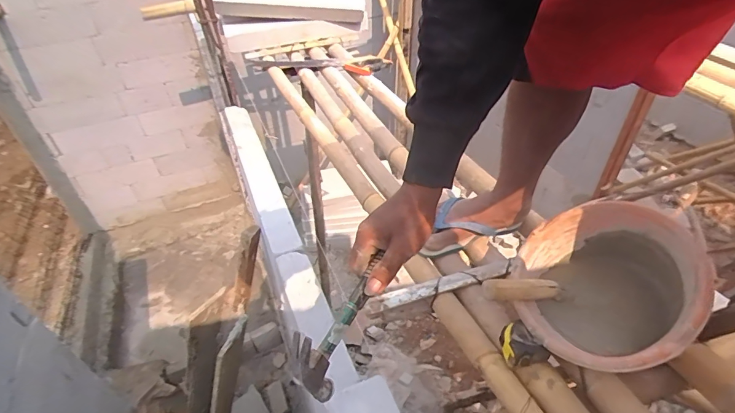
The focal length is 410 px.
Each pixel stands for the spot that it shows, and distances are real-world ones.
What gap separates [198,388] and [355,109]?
1.17m

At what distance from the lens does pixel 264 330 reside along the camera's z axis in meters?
2.77

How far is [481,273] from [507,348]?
0.538 ft

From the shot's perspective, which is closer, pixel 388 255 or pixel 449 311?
pixel 388 255

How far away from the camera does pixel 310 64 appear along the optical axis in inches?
58.35

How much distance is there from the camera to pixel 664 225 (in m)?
0.60

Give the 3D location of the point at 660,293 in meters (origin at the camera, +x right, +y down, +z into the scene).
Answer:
(0.465, 0.138, 0.651)

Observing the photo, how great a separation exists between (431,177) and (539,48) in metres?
0.23

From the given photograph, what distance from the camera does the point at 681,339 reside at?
0.51m

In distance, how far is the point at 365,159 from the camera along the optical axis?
109.3 centimetres

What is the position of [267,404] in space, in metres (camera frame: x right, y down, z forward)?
(-0.598, 1.183, 2.463)

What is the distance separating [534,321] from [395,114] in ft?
2.60

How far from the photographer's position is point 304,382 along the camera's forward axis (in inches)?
16.55

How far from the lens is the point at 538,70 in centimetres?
54.7

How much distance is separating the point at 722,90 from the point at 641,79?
3.453ft

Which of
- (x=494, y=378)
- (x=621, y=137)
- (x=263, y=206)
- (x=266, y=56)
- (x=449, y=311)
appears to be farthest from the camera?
(x=621, y=137)

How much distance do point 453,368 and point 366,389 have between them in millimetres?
2327

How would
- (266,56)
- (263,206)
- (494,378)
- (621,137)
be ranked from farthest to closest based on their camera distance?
(621,137)
(266,56)
(263,206)
(494,378)

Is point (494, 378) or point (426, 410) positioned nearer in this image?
point (494, 378)

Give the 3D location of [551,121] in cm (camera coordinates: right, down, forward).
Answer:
(27.8, -12.8, 62.2)

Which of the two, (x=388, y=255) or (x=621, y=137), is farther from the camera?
(x=621, y=137)

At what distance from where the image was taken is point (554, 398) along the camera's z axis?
0.59m

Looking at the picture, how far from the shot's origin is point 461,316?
2.375 feet
